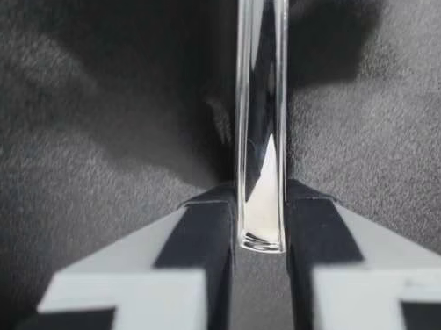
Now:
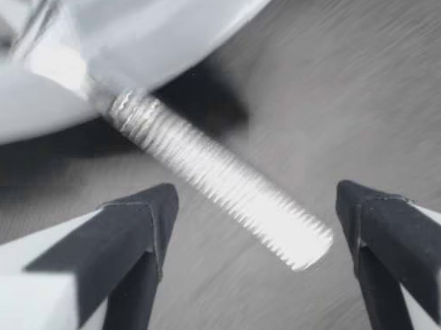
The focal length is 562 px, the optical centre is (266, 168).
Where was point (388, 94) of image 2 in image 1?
out of view
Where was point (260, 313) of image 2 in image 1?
[384, 217]
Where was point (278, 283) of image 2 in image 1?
[414, 187]
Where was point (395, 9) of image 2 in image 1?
out of view
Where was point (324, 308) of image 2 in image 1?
out of view
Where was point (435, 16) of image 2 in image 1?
out of view
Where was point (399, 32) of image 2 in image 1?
out of view
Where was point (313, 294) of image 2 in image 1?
out of view
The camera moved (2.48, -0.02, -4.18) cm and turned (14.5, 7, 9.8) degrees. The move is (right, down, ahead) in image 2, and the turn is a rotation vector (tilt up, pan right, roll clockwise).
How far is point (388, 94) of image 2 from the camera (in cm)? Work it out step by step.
Same point in image 1: out of view, so can't triangulate
Estimated depth ≈ 20.1 cm
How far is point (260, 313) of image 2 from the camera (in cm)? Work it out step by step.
Same point in image 1: (384, 217)
Lens distortion: small
With the camera's turn undone = (384, 217) rotated by (-14.5, -7, -9.8) degrees = (337, 348)
Disparity in x = 337 - 260 = 77 px
Pixels from centre = 337 - 266 = 71 px
Depth = (focal length * move right - pixels from centre * move ahead) / disparity = (562 * 2.48 - 71 * (-4.18)) / 77 = (1393.76 - (-296.78)) / 77 = 1690.54 / 77 = 22.0 cm
